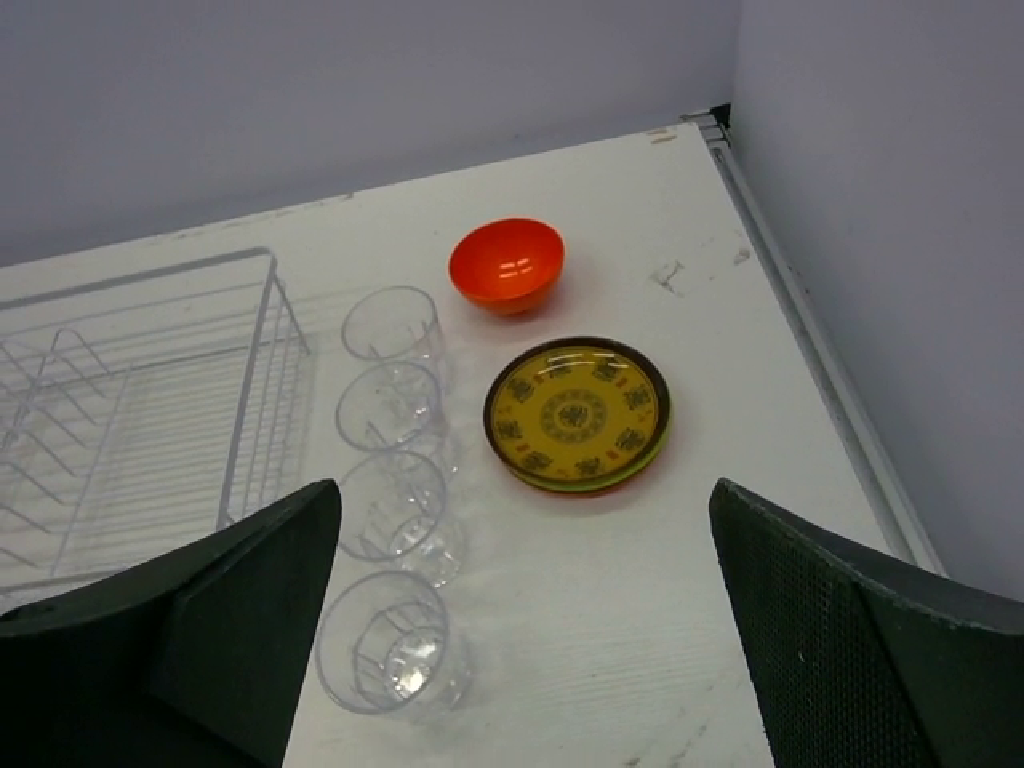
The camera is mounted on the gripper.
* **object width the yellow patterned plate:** 150 mm
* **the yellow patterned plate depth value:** 524 mm
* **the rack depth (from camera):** 655 mm
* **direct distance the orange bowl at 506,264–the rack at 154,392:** 392 mm
